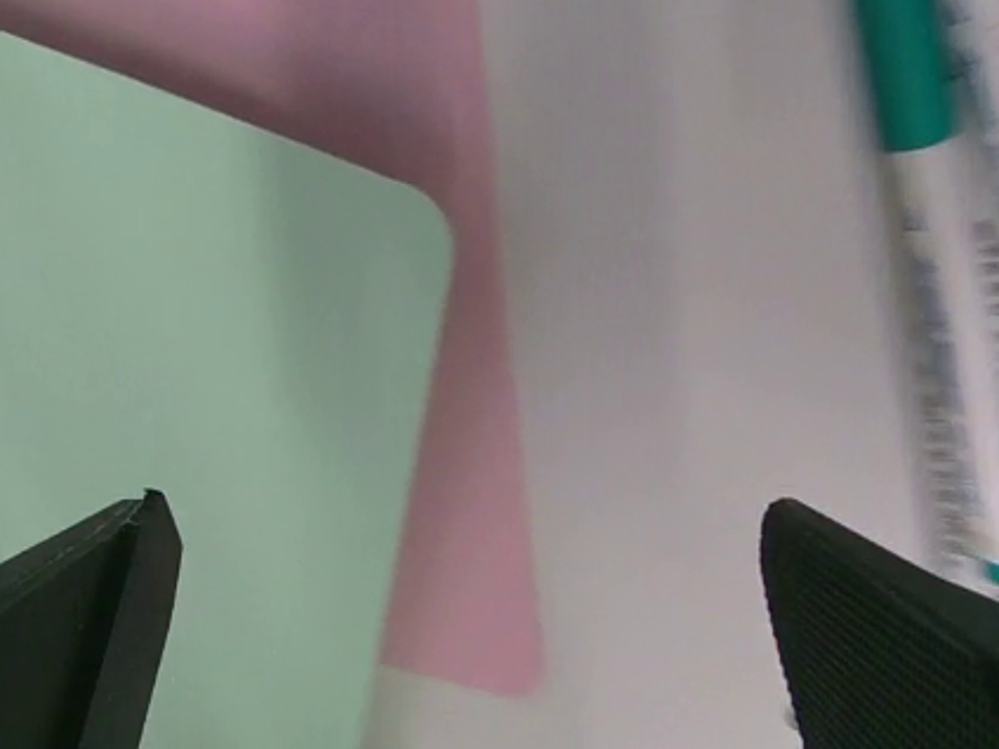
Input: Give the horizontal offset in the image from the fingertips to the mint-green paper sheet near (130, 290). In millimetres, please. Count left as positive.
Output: 87
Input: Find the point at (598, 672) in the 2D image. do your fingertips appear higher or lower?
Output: higher
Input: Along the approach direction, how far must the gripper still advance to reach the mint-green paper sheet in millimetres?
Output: 102
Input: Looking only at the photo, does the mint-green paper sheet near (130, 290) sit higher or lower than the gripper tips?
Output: higher
